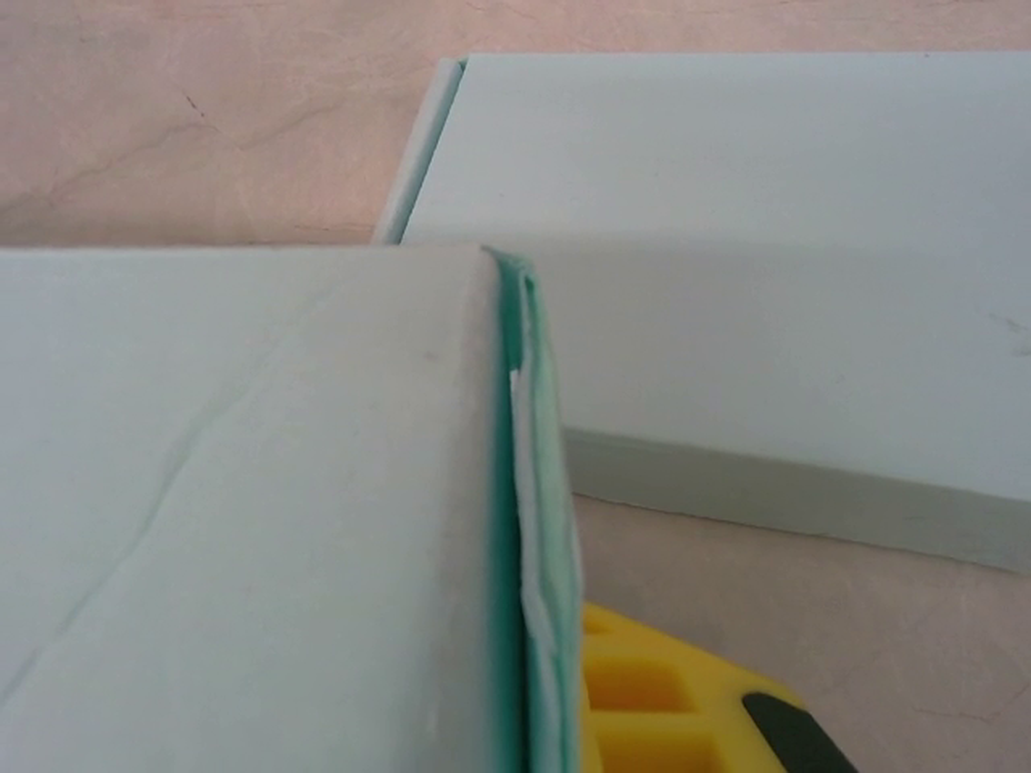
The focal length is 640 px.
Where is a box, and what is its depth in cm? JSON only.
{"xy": [775, 242], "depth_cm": 12.8}
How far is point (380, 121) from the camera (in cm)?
22.9
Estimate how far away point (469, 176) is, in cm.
15.3
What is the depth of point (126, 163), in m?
0.25
